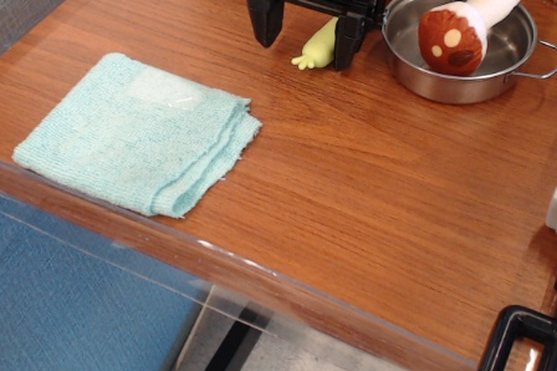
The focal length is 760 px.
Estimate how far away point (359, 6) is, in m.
0.47
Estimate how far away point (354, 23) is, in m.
0.47
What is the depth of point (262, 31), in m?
0.50
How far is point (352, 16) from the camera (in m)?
0.47
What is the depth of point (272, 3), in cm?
49.9
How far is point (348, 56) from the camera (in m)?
0.49
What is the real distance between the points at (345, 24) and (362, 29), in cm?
1.1
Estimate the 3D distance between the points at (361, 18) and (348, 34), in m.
0.02
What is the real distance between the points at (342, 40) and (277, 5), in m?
0.06
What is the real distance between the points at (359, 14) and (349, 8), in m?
0.01
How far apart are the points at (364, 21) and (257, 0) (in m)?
0.07
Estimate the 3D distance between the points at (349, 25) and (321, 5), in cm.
2.5
